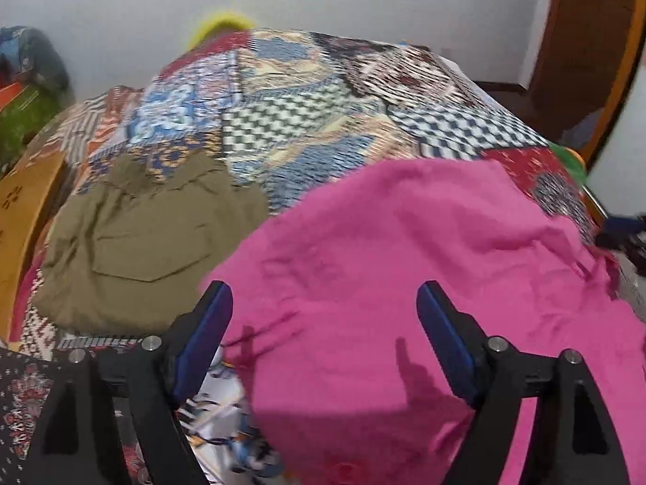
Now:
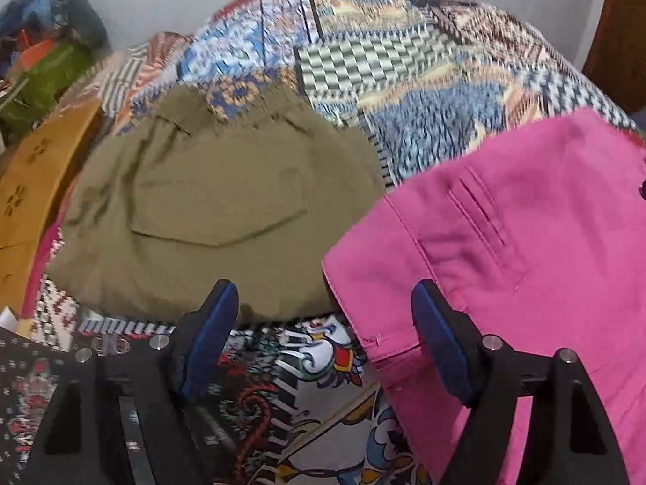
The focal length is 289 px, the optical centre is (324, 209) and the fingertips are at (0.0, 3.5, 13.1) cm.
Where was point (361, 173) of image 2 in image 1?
[244, 225]
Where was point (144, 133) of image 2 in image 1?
[98, 198]
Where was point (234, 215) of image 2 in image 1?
[163, 259]
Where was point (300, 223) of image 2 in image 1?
[204, 263]
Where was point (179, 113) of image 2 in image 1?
[124, 178]
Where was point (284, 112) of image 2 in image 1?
[199, 178]
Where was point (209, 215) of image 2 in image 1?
[146, 259]
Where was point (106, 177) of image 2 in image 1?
[73, 231]
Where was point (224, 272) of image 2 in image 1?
[154, 299]
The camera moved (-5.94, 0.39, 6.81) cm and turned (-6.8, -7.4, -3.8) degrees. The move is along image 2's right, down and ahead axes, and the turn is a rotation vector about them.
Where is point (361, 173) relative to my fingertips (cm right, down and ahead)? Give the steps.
Same point in image 1: (244, 225)
Lens distortion: small
Without the rotation = (244, 225) rotated by (6.8, 7.4, 3.8) degrees = (283, 187)
Parallax in x = 283 - 361 = -78 px
Pixels from centre = 283 - 324 = -41 px
Depth = (focal length * move right - pixels from centre * move ahead) / parallax = (289 * (-5.94) - (-41) * 6.81) / (-78) = (-1716.66 - (-279.21)) / (-78) = -1437.45 / (-78) = 18.4 cm
Right of the camera = (x - centre x) * depth / focal length = (361 - 324) * 18.4 / 289 = 2.4 cm
Down from the camera = (y - centre y) * depth / focal length = (173 - 209) * 18.4 / 289 = -2.3 cm
From the fingertips = (right, down, depth) - fingertips = (2.4, -2.3, 18.4) - (0.0, 3.5, 13.1) = (2.4, -5.8, 5.3) cm
Is that point where the fingertips would close? no
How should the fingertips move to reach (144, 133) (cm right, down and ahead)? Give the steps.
Same point in image 1: (98, 198)
Lens distortion: too large to triangulate
Depth ~ 19.8 cm
Right of the camera ~ -14.9 cm
Down from the camera ~ -6.3 cm
From the fingertips = (right, down, depth) - fingertips = (-14.9, -6.3, 19.8) - (0.0, 3.5, 13.1) = (-14.9, -9.8, 6.7) cm
Is that point where the fingertips would close? no
